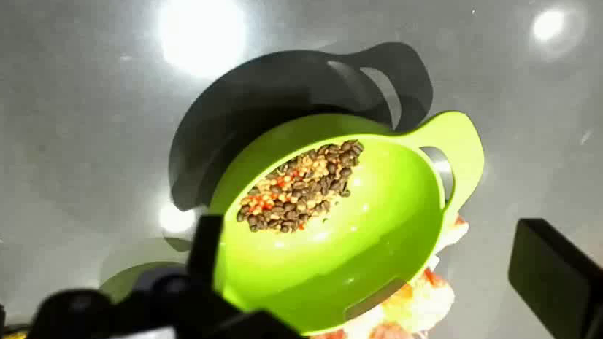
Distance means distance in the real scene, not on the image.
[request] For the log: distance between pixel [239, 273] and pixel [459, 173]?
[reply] 0.198 m
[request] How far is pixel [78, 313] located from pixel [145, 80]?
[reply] 0.304 m
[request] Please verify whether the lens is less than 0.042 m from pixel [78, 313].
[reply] No
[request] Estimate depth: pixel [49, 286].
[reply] 0.442 m
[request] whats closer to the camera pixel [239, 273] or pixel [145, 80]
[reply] Pixel [145, 80]
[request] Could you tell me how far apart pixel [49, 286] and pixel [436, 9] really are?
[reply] 0.392 m
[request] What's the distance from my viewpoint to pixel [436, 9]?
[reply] 0.431 m
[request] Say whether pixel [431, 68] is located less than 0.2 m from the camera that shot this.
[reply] No
